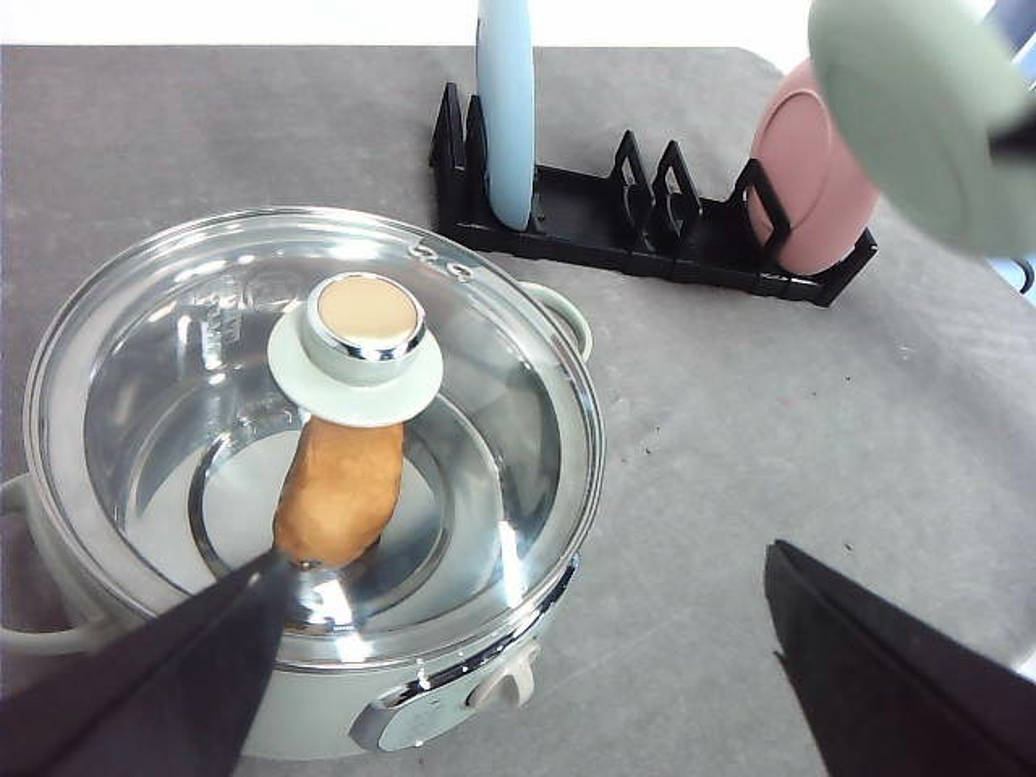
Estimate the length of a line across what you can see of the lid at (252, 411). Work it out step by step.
True span: about 24.3 cm
Opposite edges: (44, 339), (587, 528)
Span in pixels = sqrt((587 - 44)^2 + (528 - 339)^2) = 575 px
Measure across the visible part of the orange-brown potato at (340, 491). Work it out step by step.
True span: about 5.4 cm
Opposite edges: (284, 484), (398, 499)
Span in pixels = sqrt((398 - 284)^2 + (499 - 484)^2) = 115 px
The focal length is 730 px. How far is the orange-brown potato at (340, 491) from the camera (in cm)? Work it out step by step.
Depth = focal length * true span / span in pixels = 730 * 5.4 / 115 = 34.3 cm
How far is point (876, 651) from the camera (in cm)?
8.8
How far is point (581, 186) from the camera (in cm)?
73.5
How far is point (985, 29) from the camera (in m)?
0.36
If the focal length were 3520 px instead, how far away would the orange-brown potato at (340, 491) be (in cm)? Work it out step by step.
Depth = focal length * true span / span in pixels = 3520 * 5.4 / 115 = 165.3 cm
